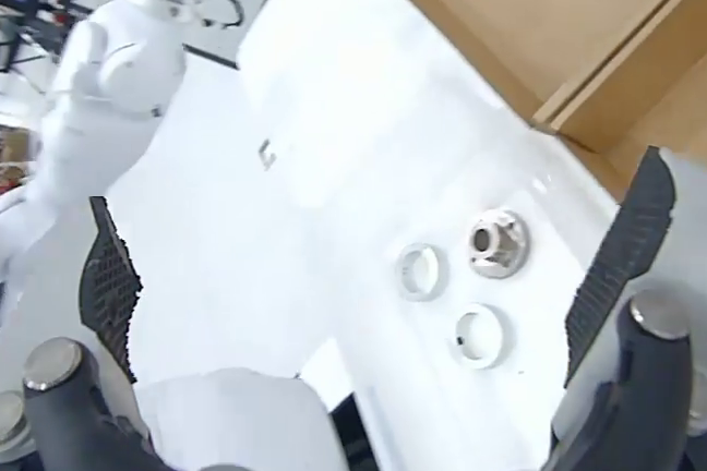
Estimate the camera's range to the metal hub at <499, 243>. 15.6 in
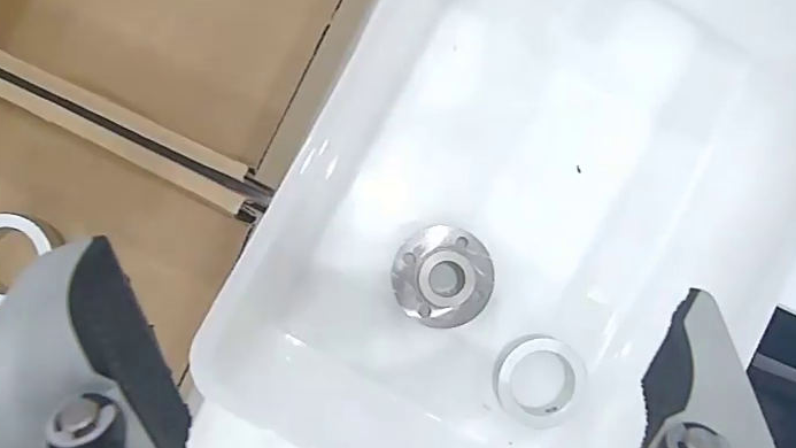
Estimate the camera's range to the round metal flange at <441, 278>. 11.7 in
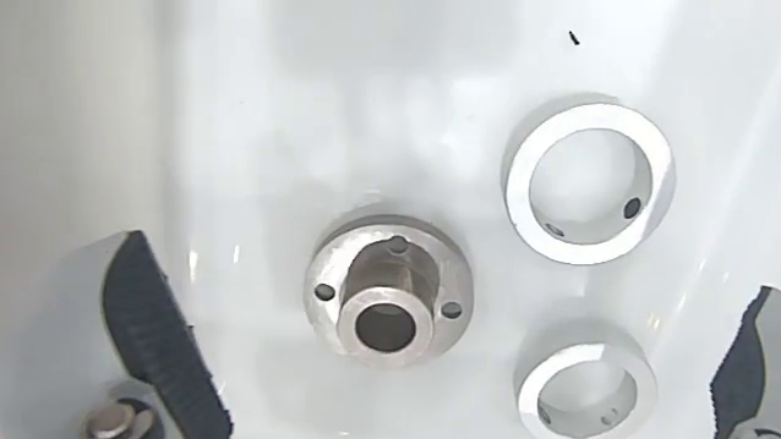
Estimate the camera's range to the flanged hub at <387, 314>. 7.3 in
